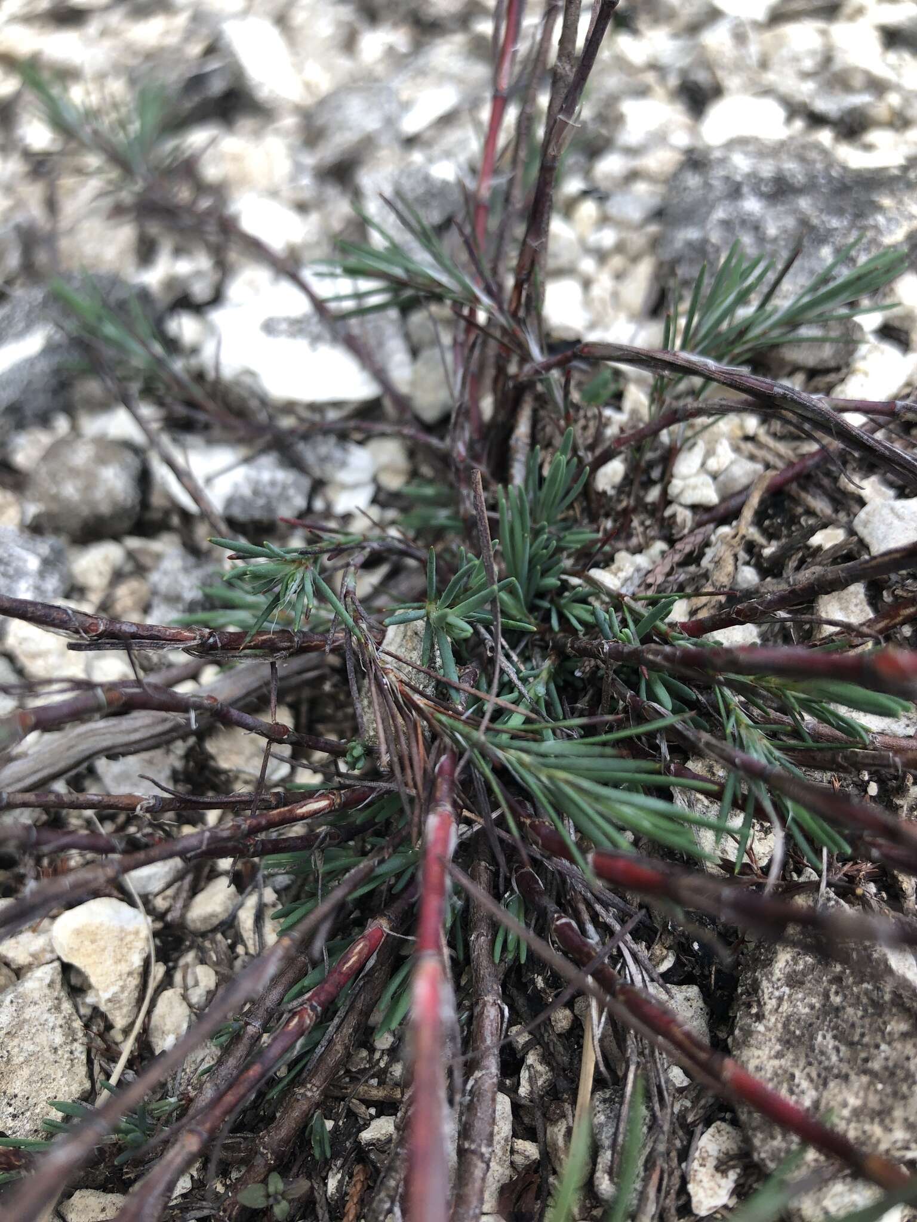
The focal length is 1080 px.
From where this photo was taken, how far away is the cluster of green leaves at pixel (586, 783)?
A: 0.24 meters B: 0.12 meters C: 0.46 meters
B: 0.12 meters
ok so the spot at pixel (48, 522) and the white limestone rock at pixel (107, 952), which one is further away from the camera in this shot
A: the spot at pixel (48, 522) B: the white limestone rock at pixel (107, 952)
A: the spot at pixel (48, 522)
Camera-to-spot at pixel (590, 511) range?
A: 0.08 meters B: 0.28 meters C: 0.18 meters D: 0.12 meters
C: 0.18 meters
